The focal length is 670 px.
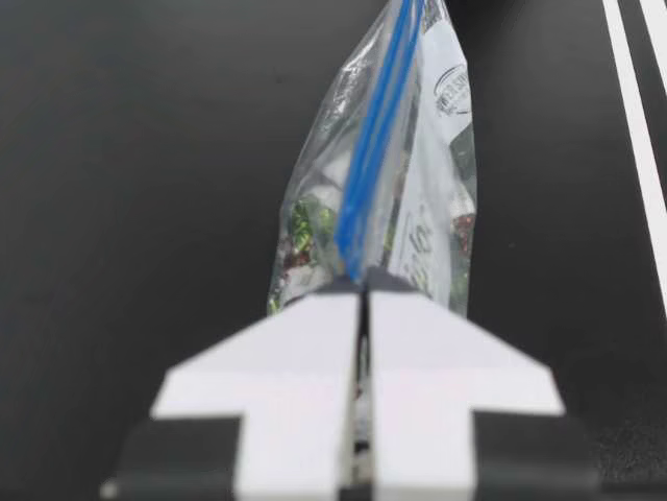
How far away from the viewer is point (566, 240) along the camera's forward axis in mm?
253

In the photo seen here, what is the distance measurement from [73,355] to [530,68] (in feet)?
0.734

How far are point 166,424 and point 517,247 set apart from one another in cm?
20.4

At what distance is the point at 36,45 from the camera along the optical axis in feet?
1.019

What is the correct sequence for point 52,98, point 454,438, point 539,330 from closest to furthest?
point 454,438
point 539,330
point 52,98

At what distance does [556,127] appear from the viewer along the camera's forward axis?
0.922 ft

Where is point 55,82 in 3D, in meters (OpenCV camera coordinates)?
(-0.134, -0.074, 0.299)

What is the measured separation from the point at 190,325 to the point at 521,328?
119mm

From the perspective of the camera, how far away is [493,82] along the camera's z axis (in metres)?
0.293

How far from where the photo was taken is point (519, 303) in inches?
9.44

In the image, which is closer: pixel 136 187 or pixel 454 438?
pixel 454 438

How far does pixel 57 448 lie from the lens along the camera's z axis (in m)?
0.220

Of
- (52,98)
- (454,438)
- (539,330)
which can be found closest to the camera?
(454,438)

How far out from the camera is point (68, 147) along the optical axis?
0.922 feet

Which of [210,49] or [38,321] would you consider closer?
[38,321]

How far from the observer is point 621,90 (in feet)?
0.954

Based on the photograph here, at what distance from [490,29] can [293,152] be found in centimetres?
11.3

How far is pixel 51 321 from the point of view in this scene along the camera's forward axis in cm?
24.3

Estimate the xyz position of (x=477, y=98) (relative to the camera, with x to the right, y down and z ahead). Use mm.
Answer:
(54, -64, 288)

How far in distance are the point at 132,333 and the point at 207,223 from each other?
0.051 meters

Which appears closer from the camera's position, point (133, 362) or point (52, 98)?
point (133, 362)

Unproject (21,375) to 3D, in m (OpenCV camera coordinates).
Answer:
(-0.117, 0.045, 0.234)

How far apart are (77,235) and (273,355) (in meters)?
0.210
